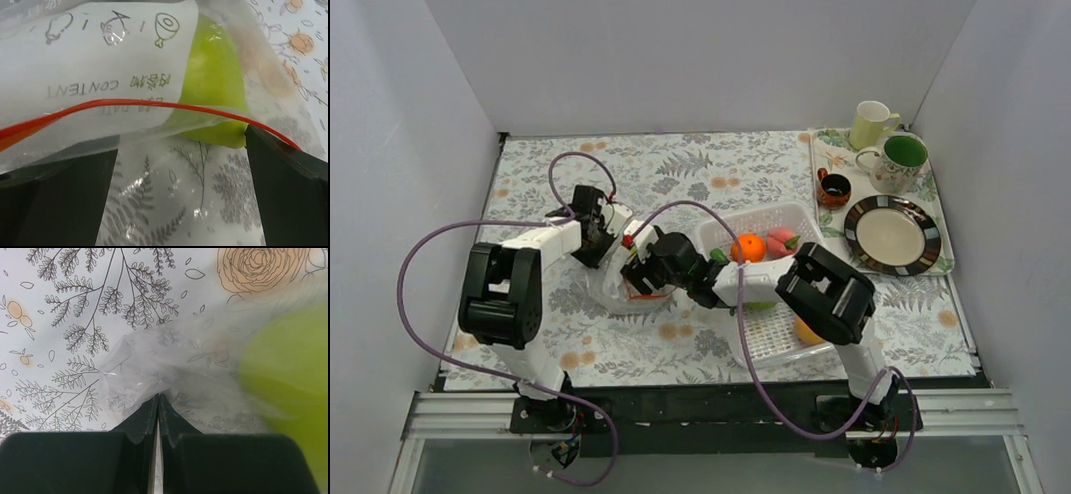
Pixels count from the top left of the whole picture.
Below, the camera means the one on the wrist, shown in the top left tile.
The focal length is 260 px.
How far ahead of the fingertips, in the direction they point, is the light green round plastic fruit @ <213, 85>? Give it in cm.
0.7 cm.

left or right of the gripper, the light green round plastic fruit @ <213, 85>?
Right.

